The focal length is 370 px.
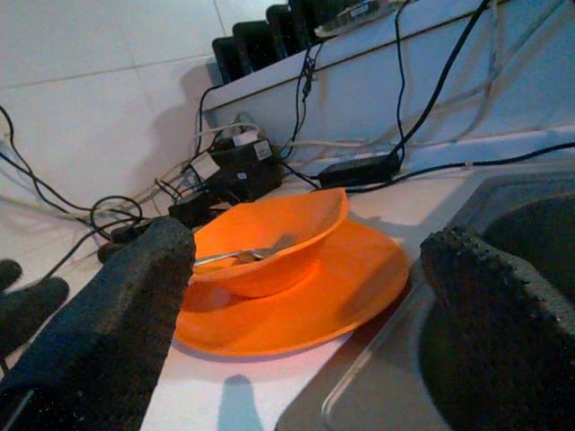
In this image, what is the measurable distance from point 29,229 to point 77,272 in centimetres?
12.5

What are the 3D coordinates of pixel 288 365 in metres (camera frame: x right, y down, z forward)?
(0.000, 0.109, 0.253)

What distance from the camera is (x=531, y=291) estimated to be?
0.066 metres

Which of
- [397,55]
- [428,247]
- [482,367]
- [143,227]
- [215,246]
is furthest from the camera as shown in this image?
[143,227]

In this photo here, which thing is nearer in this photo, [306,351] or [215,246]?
[306,351]

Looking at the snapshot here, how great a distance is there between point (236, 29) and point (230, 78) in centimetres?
11.5

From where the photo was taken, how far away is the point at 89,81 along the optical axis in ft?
2.347

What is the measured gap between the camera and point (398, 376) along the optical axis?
0.218m

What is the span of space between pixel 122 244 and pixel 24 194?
0.676 feet

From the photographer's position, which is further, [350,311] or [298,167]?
[298,167]

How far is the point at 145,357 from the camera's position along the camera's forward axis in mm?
70

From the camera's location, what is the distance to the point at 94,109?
2.367 feet

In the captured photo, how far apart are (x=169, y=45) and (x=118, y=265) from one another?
888 millimetres

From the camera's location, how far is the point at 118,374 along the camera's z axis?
0.061m

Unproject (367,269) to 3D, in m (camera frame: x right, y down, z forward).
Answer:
(0.071, 0.053, 0.326)

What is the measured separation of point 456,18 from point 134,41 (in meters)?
0.652

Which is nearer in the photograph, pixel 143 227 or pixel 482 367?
pixel 482 367

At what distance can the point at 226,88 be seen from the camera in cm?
78.7

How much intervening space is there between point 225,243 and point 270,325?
15.0cm

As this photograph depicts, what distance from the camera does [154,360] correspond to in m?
0.073

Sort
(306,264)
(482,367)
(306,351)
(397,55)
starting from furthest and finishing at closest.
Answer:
(397,55) > (306,264) > (306,351) > (482,367)

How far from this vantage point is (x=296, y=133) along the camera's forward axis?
2.356ft

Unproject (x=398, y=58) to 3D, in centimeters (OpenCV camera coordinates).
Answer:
(15.8, -21.9, 51.2)
